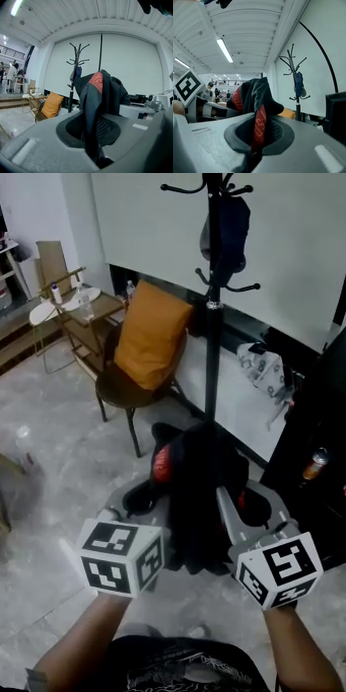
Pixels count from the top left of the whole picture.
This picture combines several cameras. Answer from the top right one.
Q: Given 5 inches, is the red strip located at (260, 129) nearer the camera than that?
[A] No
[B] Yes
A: [B] Yes
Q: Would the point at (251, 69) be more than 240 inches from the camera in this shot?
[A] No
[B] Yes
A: [A] No
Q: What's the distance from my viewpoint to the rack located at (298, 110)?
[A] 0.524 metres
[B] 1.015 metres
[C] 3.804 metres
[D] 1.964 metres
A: [A] 0.524 metres
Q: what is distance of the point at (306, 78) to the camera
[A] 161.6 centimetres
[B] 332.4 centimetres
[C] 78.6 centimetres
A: [C] 78.6 centimetres
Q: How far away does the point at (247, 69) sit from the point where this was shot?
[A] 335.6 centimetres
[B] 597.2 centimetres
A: [A] 335.6 centimetres
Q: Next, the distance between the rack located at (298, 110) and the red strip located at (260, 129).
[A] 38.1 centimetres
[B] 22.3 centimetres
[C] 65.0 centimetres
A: [C] 65.0 centimetres
